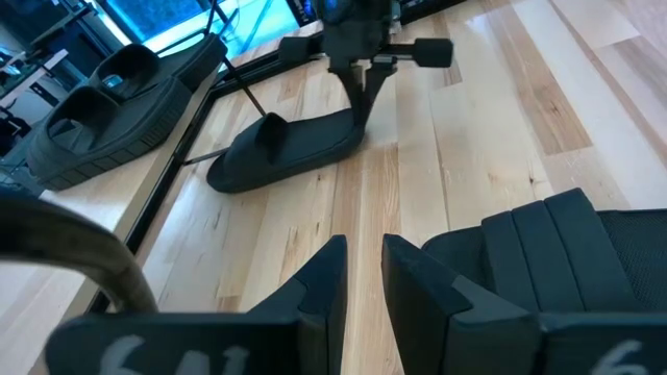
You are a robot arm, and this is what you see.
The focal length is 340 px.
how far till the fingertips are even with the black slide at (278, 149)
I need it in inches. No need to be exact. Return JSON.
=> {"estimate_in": 15}
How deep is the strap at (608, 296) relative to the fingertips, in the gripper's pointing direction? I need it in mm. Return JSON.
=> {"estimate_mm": 49}
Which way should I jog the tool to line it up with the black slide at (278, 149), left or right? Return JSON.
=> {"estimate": "left"}
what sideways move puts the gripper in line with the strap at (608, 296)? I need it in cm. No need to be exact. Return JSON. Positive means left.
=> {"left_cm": -13}
